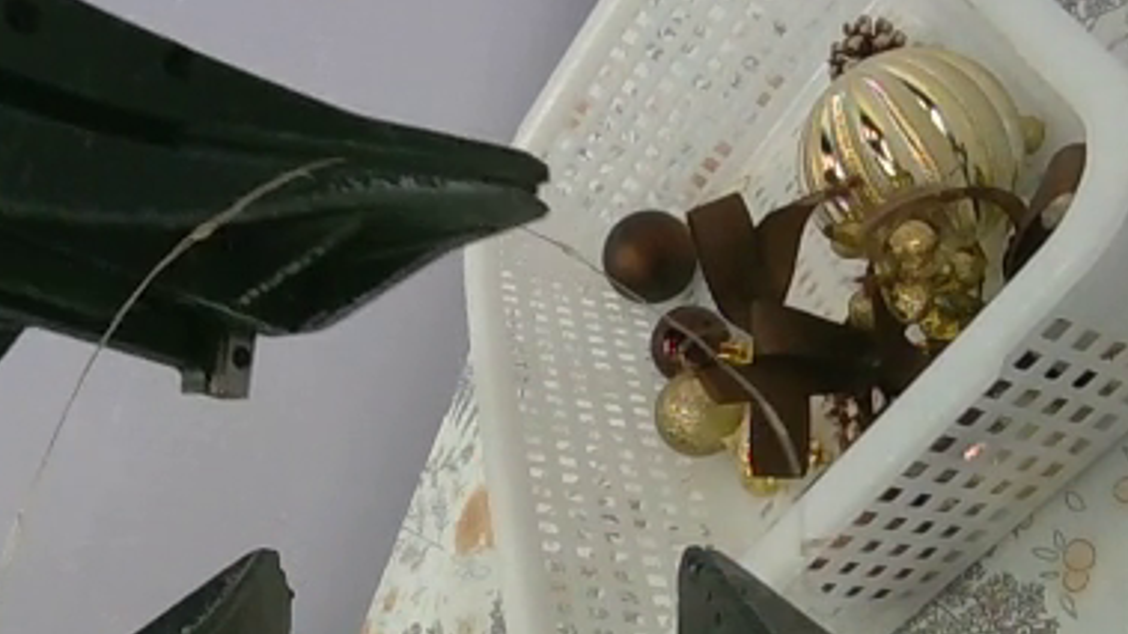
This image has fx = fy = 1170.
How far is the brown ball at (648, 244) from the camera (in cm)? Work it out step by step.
Physical size ≈ 4.4 cm
Opposite edges: (648, 212), (648, 302)
Apparent size = 302 - 212 = 90 px
Depth = focal length × physical size / apparent size = 1170 × 4.4 / 90 = 57.2 cm
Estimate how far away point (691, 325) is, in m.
0.525
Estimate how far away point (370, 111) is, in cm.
89.4
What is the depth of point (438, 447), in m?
0.851
